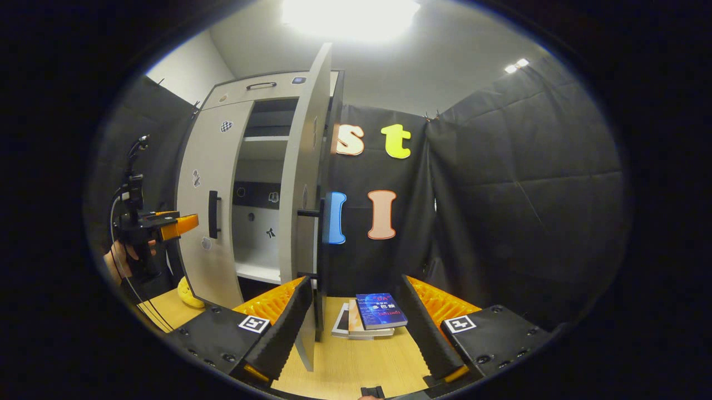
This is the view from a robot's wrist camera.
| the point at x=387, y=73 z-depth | 44.2 in |
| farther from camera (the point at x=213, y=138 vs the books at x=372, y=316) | the books at x=372, y=316 |
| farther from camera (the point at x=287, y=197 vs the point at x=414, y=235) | the point at x=414, y=235 |
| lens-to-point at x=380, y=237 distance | 40.6 in |
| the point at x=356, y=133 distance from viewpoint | 41.6 in |
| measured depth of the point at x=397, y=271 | 40.6 in |
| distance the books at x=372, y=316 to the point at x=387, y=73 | 73.6 in |
